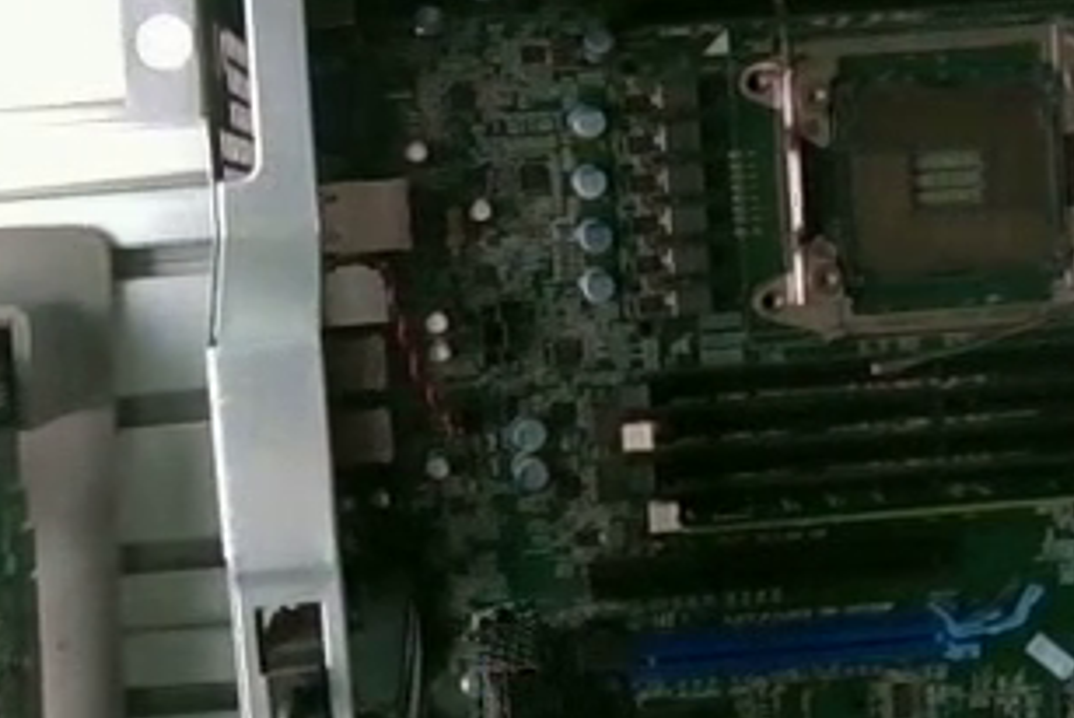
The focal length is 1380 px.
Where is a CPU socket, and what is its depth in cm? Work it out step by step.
Position in the image: (942, 152)
Edges: (921, 32), (940, 325)
Span in pixels = sqrt((940 - 921)^2 + (325 - 32)^2) = 294 px
True span: about 7.5 cm
Distance = focal length * true span / span in pixels = 1380 * 7.5 / 294 = 35.2 cm
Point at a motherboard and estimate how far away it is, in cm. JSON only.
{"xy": [911, 309], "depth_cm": 35.2}
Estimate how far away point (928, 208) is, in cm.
35.1
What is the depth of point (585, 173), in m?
0.34
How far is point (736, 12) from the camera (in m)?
0.35
